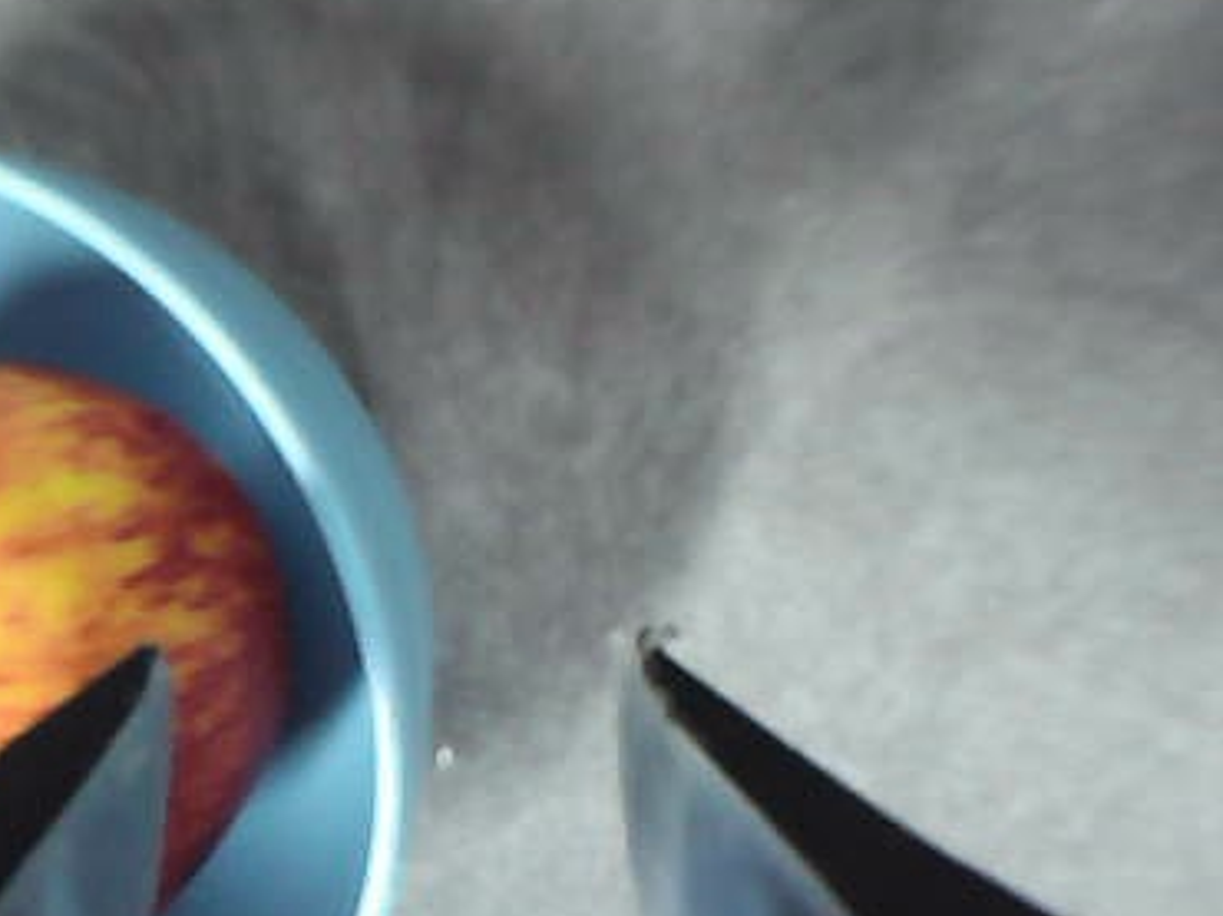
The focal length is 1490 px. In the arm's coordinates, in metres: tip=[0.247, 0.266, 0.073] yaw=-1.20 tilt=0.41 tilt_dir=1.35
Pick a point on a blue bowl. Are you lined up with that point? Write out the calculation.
Blue bowl: at (352, 477)
Spot straight below the gripper: (427, 662)
Gap right in the image ≈ -0.012 m
Gap up in the image ≈ 0.015 m
Image right, in the arm's axes = (cos(yaw), sin(yaw)) = (cos(-1.20), sin(-1.20)) = (0.362, -0.932)
Image up, in the arm's axes = (-sin(yaw), cos(yaw)) = (0.932, 0.362)
Move = gap right × image right + gap up × image up = -0.012 × (0.362, -0.932) + 0.015 × (0.932, 0.362) = (0.010, 0.017) m
New position = tip + move = (0.247, 0.266) + (0.010, 0.017) = (0.257, 0.283) m
Length of the move = √(0.010² + 0.017²) = 0.01972 m
Lined up (within 0.02 m)? 0.01972 < 0.02, so yes
